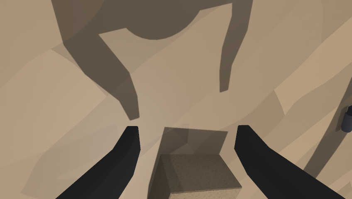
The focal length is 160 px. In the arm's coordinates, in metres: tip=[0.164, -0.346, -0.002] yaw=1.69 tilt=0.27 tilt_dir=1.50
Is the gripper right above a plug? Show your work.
Plug: at (347, 121)
Going straight down, the gripper lands at: (176, 117)
Error right in the picture ≈ 0.245 m
Error up in the picture ≈ -0.042 m
Picture right, in the arm's axes = (cos(yaw), sin(yaw)) = (cos(1.69), sin(1.69)) = (-0.119, 0.993)
Picture up, in the arm's axes = (-sin(yaw), cos(yaw)) = (-0.993, -0.119)
Move = error right · picture right + error up · picture up = 0.245 · (-0.119, 0.993) + (-0.042) · (-0.993, -0.119) = (0.013, 0.248) m
Goal = tip + move = (0.164, -0.346) + (0.013, 0.248) = (0.177, -0.098) m
Distance to move = √(0.013² + 0.248²) = 0.248 m
Lined up (within 0.02 m)? 0.248 ≥ 0.02, so no
